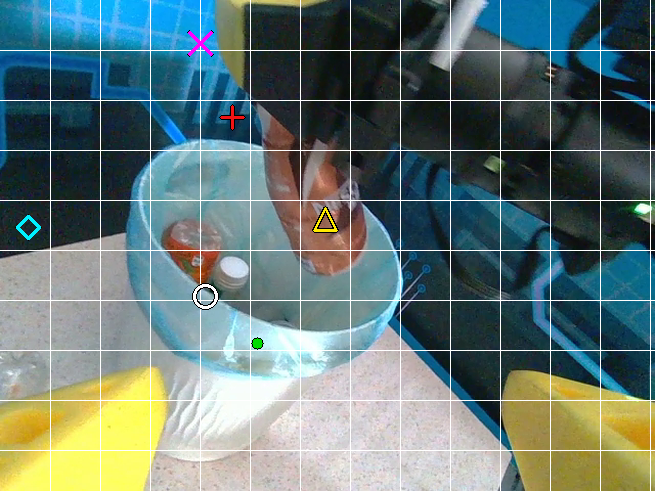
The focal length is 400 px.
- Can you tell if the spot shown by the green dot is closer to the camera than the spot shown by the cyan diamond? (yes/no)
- yes
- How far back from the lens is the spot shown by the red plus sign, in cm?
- 66.2 centimetres
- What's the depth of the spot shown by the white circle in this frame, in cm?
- 27.5 centimetres
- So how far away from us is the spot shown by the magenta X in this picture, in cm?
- 52.9 centimetres
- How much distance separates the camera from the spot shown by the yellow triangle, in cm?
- 23.7 centimetres
